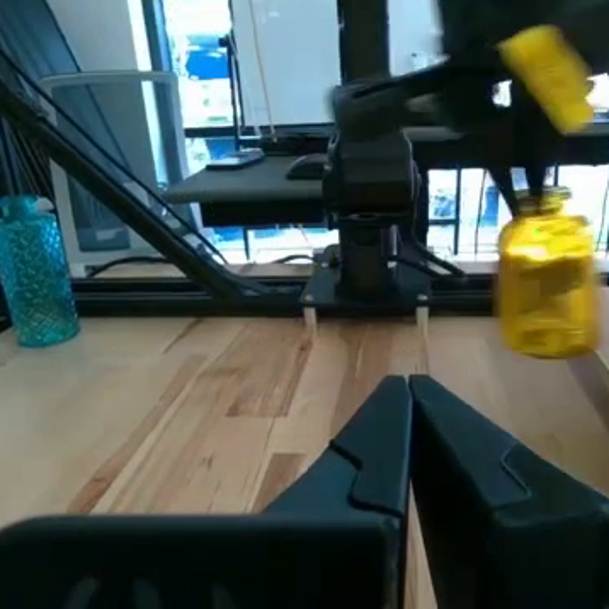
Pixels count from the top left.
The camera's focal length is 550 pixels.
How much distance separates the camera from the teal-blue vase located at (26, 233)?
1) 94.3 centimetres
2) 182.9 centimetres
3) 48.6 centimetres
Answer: 3
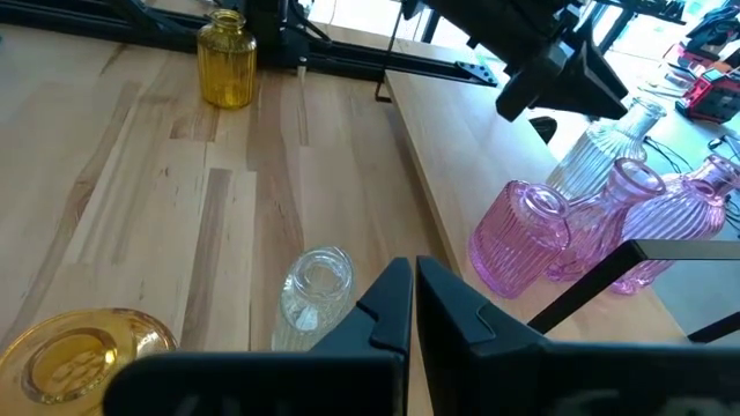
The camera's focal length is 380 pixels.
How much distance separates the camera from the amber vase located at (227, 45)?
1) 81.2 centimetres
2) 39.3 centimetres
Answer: 2
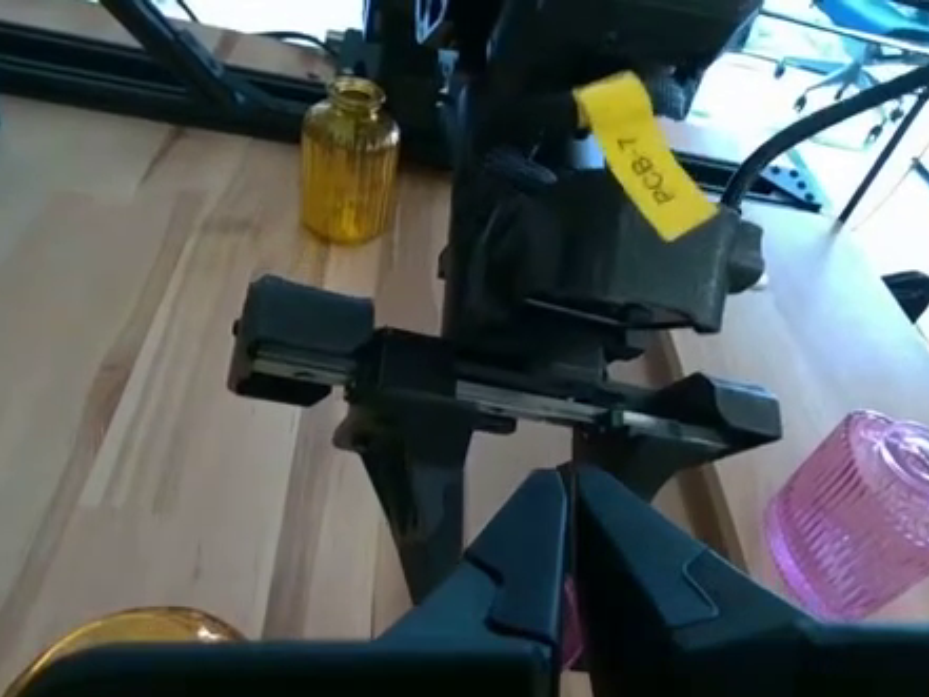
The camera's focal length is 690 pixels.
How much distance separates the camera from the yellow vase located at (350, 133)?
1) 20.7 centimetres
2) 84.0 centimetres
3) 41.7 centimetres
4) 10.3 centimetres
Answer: 3
